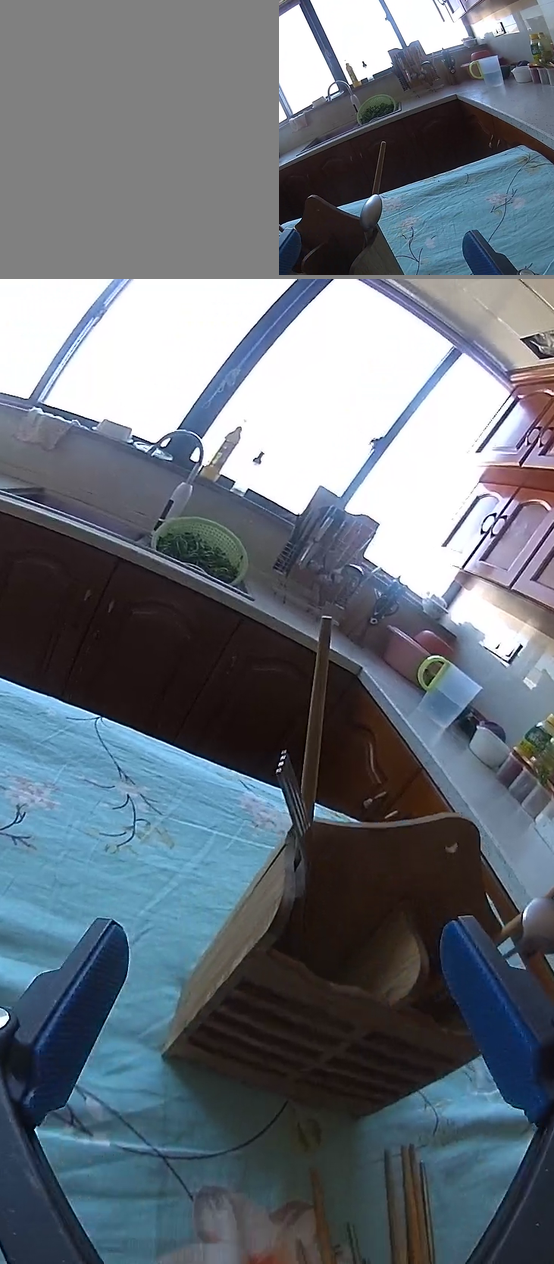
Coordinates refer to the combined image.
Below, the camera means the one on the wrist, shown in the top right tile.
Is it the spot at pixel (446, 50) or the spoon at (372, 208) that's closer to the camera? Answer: spoon at (372, 208)
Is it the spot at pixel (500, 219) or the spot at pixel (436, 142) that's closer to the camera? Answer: spot at pixel (500, 219)
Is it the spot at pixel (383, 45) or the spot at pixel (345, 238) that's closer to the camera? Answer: spot at pixel (345, 238)
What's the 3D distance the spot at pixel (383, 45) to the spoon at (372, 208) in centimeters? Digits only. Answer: 181
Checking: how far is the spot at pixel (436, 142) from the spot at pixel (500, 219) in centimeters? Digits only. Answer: 96
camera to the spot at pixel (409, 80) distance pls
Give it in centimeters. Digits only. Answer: 151
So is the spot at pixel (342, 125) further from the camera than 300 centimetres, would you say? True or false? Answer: false
